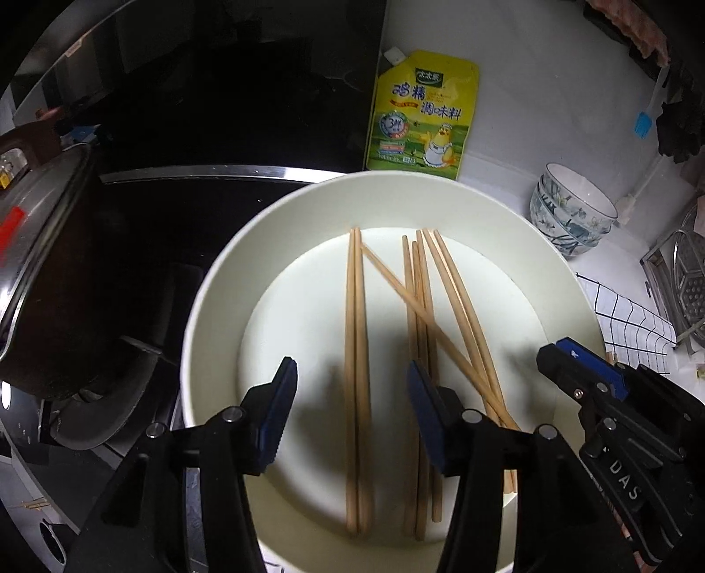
Are the camera and the white plate seen at (x=282, y=221) less than 10 cm apart?
No

The point at (x=202, y=366) — depth in centimeters? Answer in a sentence.
The image puts the point at (x=202, y=366) at a depth of 12.7 cm.

Please estimate how far the point at (x=538, y=323) lies from the point at (x=534, y=269). Answer in centimeters. Answer in a sentence.
The real-world distance between the point at (x=538, y=323) and the point at (x=534, y=269) is approximately 5.2 cm.

Depth estimate for the point at (x=434, y=189), please. Answer in centimeters. Answer in a sentence.
The image puts the point at (x=434, y=189) at a depth of 21.1 cm.

At what distance from the camera does the point at (x=141, y=294) appear in centimeters? Answer in a sentence.
The point at (x=141, y=294) sits 16.0 cm from the camera.

